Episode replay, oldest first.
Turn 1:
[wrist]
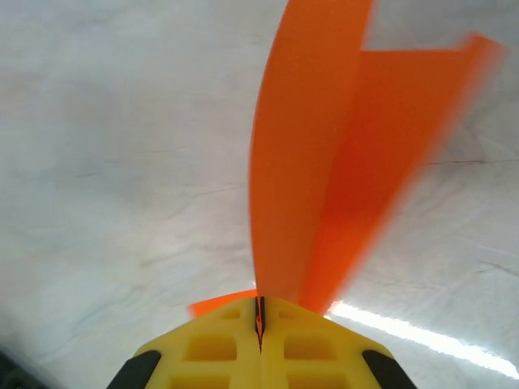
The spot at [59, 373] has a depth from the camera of 13.0 in.
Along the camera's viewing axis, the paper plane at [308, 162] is 6.7 in out.
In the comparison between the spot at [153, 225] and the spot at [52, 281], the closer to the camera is the spot at [153, 225].
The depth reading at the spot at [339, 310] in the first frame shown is 6.9 in.
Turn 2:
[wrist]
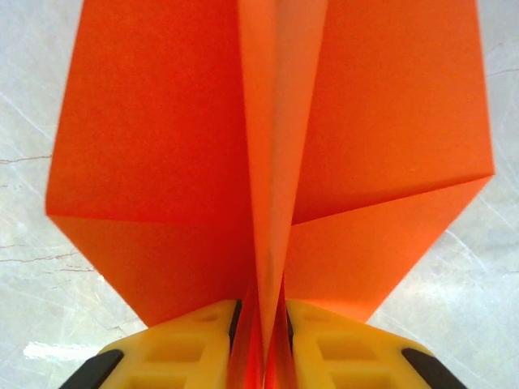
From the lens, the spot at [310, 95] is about 3.1 in away.
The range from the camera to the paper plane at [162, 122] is 3.3 in.
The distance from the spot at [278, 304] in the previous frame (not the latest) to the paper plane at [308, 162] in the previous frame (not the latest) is 3.9 in.
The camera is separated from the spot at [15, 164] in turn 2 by 3.4 in.
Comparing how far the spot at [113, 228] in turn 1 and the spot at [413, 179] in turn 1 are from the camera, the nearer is the spot at [413, 179] in turn 1.
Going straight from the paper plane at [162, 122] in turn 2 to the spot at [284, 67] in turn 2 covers 1.3 in.
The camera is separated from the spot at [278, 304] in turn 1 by 3.3 in.
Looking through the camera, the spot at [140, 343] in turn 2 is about 2.6 in away.
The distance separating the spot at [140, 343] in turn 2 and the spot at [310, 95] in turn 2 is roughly 2.7 in.
